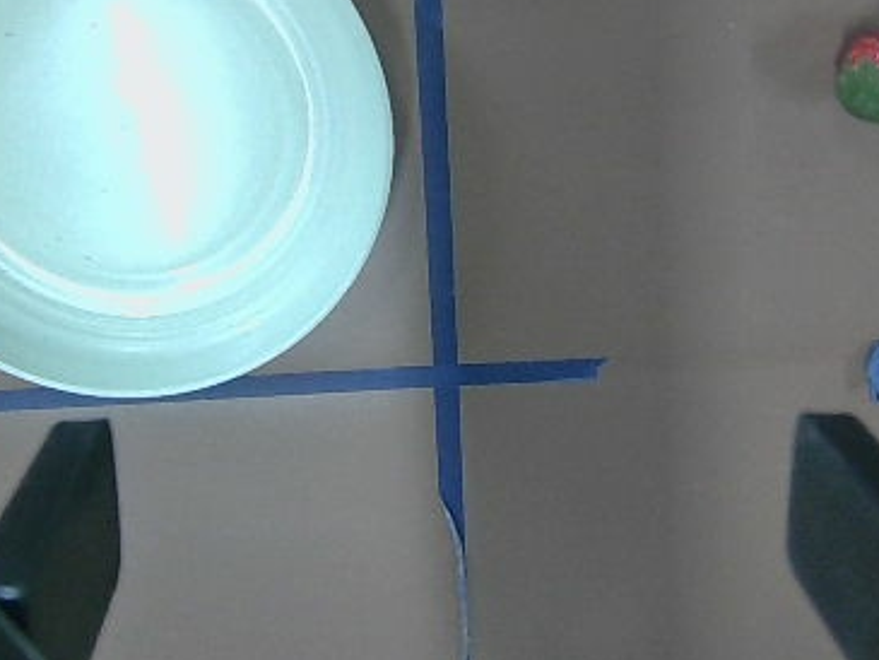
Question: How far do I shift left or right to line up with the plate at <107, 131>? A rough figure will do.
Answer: Should be 4 inches to the left.

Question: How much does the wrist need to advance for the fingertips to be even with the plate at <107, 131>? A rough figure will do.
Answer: That'd be 10 inches.

